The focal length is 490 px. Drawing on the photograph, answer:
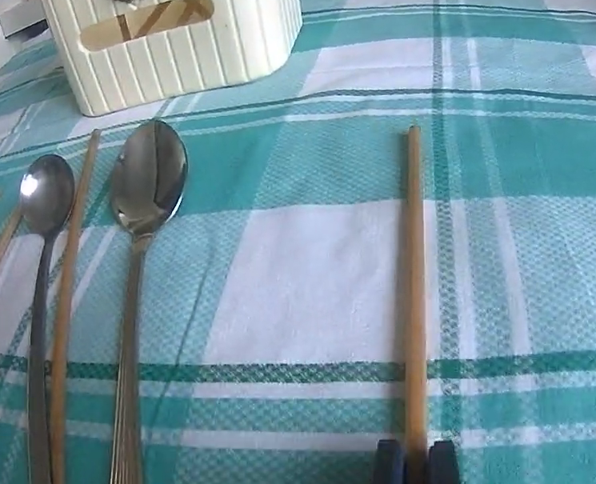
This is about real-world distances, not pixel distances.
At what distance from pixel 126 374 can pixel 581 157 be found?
8.33 inches

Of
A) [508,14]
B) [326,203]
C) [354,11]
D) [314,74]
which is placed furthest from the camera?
[354,11]

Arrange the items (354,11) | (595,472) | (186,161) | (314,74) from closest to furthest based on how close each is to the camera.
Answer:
(595,472) → (186,161) → (314,74) → (354,11)

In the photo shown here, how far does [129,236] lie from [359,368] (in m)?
0.13

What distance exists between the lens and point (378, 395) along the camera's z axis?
136 mm

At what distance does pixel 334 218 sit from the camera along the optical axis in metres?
0.20

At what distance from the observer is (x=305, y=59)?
1.064 feet

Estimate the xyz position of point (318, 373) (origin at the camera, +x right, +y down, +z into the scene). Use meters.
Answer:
(0.006, 0.040, 0.146)

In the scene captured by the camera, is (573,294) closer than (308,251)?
Yes

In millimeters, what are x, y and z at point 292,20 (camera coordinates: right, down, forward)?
(-11, -163, 337)

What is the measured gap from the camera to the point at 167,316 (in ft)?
0.58

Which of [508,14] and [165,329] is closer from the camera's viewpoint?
[165,329]

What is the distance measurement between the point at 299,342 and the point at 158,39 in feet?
0.76

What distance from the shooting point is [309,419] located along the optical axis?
0.14m

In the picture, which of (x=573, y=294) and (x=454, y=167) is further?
(x=454, y=167)

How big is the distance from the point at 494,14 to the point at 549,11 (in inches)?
2.10

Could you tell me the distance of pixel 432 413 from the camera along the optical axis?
128 millimetres

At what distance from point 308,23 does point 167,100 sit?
14.0 centimetres

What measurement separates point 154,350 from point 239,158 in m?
0.11

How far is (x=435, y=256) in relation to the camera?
17.1cm

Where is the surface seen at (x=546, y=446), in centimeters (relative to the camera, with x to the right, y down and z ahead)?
(6.6, 5.5, 11.2)

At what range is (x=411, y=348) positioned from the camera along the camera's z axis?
145 millimetres

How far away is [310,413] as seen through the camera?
0.450 ft
